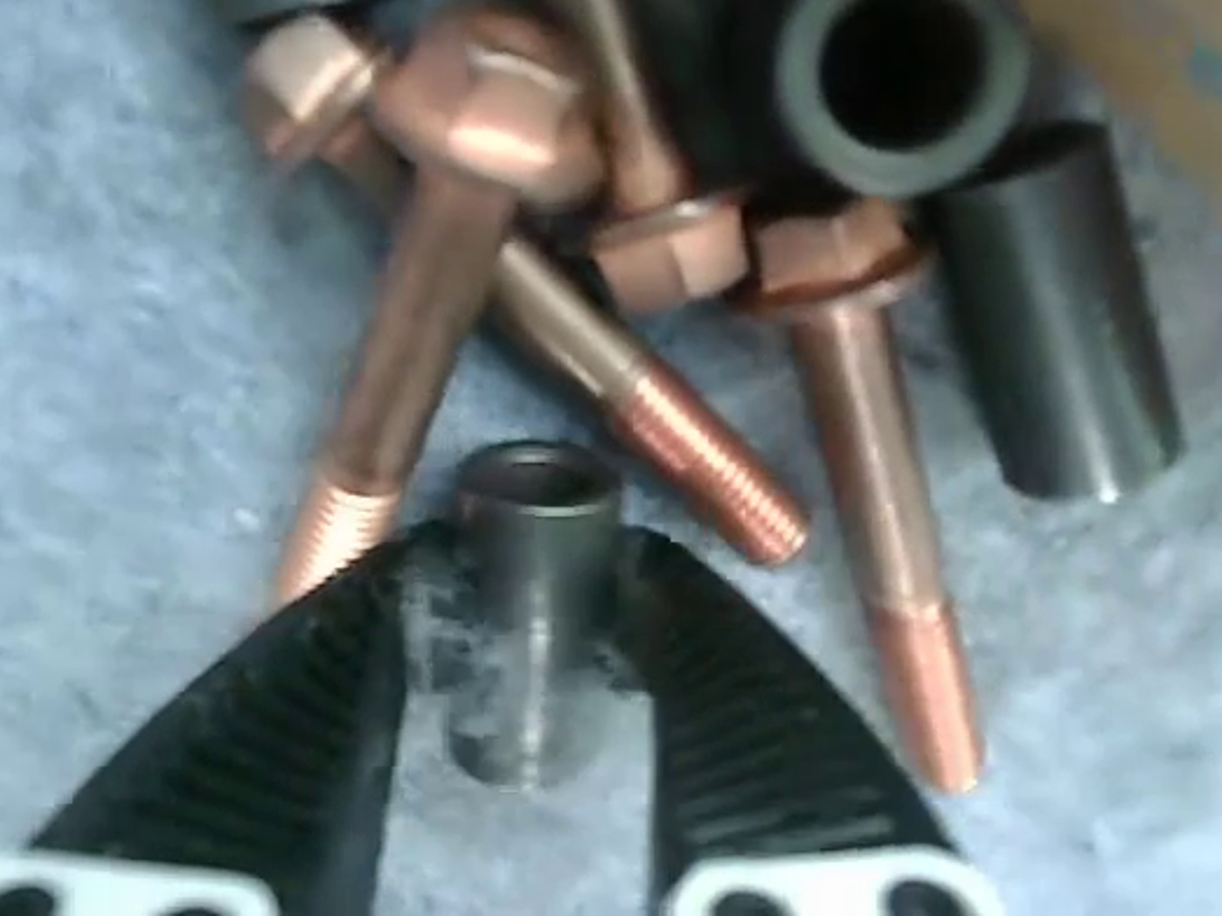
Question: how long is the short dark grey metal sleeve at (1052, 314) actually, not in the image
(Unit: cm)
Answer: The span of the short dark grey metal sleeve at (1052, 314) along its longest direction is 3.5 centimetres.

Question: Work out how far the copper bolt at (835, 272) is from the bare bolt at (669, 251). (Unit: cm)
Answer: The vector from the copper bolt at (835, 272) to the bare bolt at (669, 251) has a length of 1.6 centimetres.

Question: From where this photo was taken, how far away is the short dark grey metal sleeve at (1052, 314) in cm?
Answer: The range from the camera to the short dark grey metal sleeve at (1052, 314) is 9.8 centimetres.

